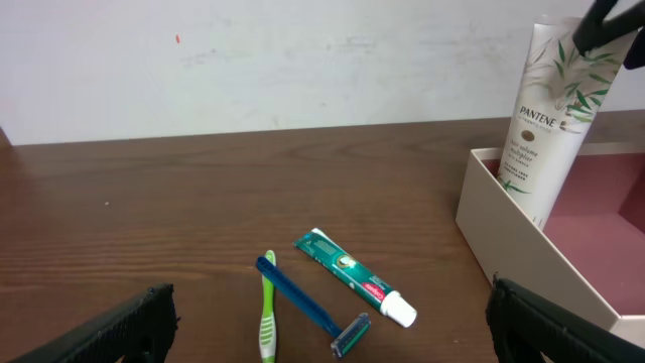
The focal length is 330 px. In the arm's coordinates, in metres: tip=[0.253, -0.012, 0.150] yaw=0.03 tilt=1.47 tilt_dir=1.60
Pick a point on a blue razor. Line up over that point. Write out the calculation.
Blue razor: at (346, 337)
Going straight down, the gripper lands: below the picture
Offset right in the picture ≈ 0.015 m
Offset up in the picture ≈ 0.084 m
Picture right, in the arm's axes = (cos(yaw), sin(yaw)) = (cos(0.03), sin(0.03)) = (1.000, 0.030)
Picture up, in the arm's axes = (-sin(yaw), cos(yaw)) = (-0.030, 1.000)
Move = offset right × picture right + offset up × picture up = 0.015 × (1.000, 0.030) + 0.084 × (-0.030, 1.000) = (0.012, 0.084) m
New position = tip + move = (0.253, -0.012) + (0.012, 0.084) = (0.265, 0.072) m
Length of the move = √(0.012² + 0.084²) = 0.085 m
Lined up before the move (within 0.02 m)? 0.085 ≥ 0.02, so no
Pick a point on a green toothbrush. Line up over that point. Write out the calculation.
Green toothbrush: at (267, 326)
Going straight down, the gripper lands: below the picture
Offset right in the picture ≈ -0.046 m
Offset up in the picture ≈ 0.091 m
Picture right, in the arm's axes = (cos(yaw), sin(yaw)) = (cos(0.03), sin(0.03)) = (1.000, 0.030)
Picture up, in the arm's axes = (-sin(yaw), cos(yaw)) = (-0.030, 1.000)
Move = offset right × picture right + offset up × picture up = -0.046 × (1.000, 0.030) + 0.091 × (-0.030, 1.000) = (-0.049, 0.090) m
New position = tip + move = (0.253, -0.012) + (-0.049, 0.090) = (0.204, 0.078) m
Length of the move = √((-0.049)² + 0.090²) = 0.102 m
Lined up before the move (within 0.02 m)? 0.102 ≥ 0.02, so no
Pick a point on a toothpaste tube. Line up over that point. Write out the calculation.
Toothpaste tube: at (316, 245)
Going straight down, the gripper lands: below the picture
Offset right in the picture ≈ -0.010 m
Offset up in the picture ≈ 0.181 m
Picture right, in the arm's axes = (cos(yaw), sin(yaw)) = (cos(0.03), sin(0.03)) = (1.000, 0.030)
Picture up, in the arm's axes = (-sin(yaw), cos(yaw)) = (-0.030, 1.000)
Move = offset right × picture right + offset up × picture up = -0.010 × (1.000, 0.030) + 0.181 × (-0.030, 1.000) = (-0.015, 0.181) m
New position = tip + move = (0.253, -0.012) + (-0.015, 0.181) = (0.238, 0.169) m
Length of the move = √((-0.015)² + 0.181²) = 0.182 m
Lined up before the move (within 0.02 m)? 0.182 ≥ 0.02, so no
